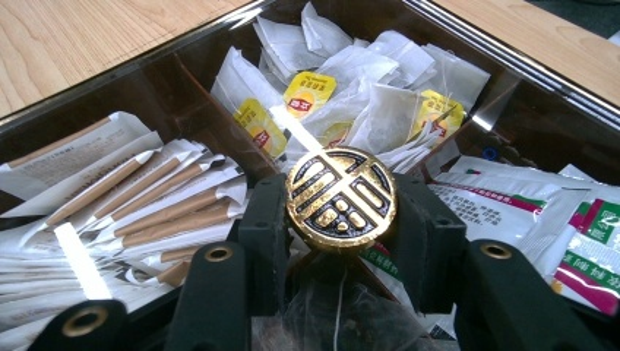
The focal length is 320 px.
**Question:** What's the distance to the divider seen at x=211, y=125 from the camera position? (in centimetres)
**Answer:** Around 16.8 centimetres.

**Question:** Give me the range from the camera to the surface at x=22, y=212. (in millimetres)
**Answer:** About 136 millimetres.

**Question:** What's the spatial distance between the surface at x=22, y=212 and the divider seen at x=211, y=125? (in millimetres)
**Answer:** 90 millimetres or so.

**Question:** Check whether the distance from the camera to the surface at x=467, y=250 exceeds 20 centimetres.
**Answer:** no

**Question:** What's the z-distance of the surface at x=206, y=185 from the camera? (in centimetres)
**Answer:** Roughly 14.4 centimetres.

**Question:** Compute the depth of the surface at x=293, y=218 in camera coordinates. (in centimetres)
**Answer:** I'd say 9.0 centimetres.

